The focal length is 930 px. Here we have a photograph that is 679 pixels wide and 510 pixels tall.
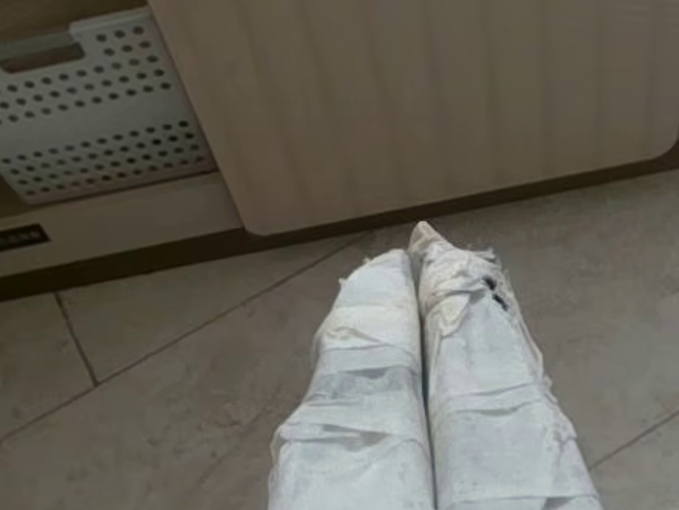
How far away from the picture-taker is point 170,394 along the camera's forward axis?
88.5 cm

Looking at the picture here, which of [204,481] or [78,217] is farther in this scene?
[78,217]

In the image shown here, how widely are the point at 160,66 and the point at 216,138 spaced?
88mm

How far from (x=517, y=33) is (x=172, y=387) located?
0.452 m

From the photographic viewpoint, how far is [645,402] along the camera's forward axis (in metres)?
0.773

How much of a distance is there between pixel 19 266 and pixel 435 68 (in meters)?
0.472

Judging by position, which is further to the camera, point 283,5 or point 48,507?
point 48,507

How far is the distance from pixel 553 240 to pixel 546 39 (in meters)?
0.217

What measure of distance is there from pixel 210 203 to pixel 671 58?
441 millimetres

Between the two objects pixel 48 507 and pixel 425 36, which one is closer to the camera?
pixel 425 36

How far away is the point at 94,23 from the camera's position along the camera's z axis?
2.608 ft

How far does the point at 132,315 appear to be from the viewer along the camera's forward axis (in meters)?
0.956

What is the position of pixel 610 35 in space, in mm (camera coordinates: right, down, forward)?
(222, -178, 761)

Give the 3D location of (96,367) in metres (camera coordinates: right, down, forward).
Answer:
(-0.243, 0.113, 0.923)

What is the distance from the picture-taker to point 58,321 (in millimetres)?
971

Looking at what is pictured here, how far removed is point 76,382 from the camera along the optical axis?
91.5 centimetres

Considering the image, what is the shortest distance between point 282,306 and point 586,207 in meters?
0.318

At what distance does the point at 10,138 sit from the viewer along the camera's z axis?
0.898 metres

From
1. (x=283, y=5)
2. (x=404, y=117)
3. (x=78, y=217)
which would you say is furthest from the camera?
(x=78, y=217)

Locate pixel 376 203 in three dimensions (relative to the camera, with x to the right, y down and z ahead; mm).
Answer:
(37, -49, 897)

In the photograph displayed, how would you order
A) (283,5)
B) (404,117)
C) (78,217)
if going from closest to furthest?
(283,5) → (404,117) → (78,217)

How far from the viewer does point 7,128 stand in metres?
0.887

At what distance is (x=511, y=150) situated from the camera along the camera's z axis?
856mm
